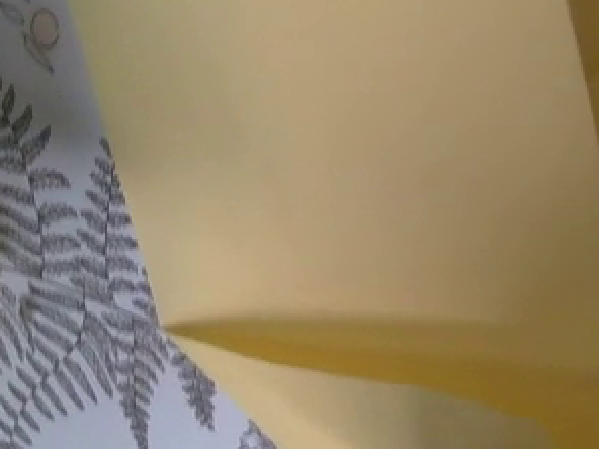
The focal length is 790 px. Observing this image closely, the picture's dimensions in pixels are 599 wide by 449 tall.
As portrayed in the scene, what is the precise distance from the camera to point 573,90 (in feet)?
0.29

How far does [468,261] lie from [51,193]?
0.10 metres

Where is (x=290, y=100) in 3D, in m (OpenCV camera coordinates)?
(-0.001, -0.018, 0.117)

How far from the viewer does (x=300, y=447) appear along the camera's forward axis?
0.13 m

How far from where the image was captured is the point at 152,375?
0.16m

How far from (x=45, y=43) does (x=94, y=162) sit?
25 millimetres

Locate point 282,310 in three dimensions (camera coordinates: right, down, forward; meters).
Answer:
(-0.003, 0.014, 0.132)

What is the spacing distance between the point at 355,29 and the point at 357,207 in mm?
25

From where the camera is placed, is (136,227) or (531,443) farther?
(136,227)

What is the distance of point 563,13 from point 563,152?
16 mm

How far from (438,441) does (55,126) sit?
0.10 m

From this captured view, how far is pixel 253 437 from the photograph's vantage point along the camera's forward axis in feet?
0.48

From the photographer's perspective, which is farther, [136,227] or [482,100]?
[136,227]

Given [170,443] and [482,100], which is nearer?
[482,100]

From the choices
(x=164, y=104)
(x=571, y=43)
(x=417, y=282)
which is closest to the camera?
(x=571, y=43)

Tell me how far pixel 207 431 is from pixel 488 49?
9.3cm

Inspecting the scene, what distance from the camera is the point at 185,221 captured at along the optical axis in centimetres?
14.2

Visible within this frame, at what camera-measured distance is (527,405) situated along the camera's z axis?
102mm

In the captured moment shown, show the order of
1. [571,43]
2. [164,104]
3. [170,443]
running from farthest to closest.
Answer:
[170,443], [164,104], [571,43]

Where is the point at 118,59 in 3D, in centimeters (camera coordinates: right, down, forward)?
(-3.1, -2.9, 14.4)

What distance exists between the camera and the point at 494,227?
3.89 inches

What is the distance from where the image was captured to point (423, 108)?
0.10m

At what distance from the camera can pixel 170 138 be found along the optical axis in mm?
139
